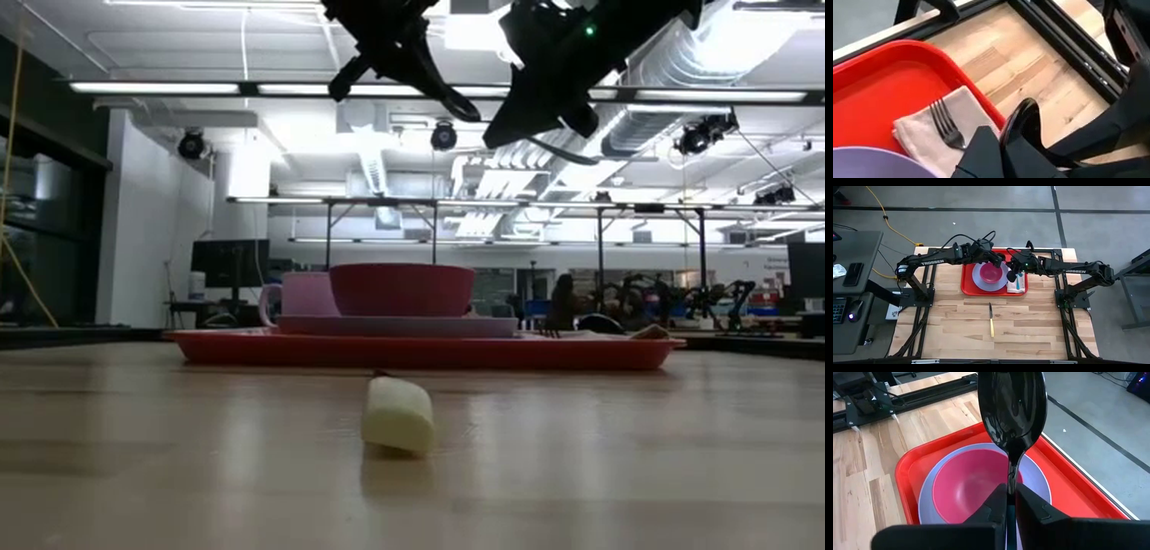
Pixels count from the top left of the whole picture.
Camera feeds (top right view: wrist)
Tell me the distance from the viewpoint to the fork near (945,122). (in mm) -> 412 mm
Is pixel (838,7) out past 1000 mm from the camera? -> yes
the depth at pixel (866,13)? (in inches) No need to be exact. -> 60 in
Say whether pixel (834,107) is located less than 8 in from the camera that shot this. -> no
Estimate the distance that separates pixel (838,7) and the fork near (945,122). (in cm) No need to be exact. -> 132 cm
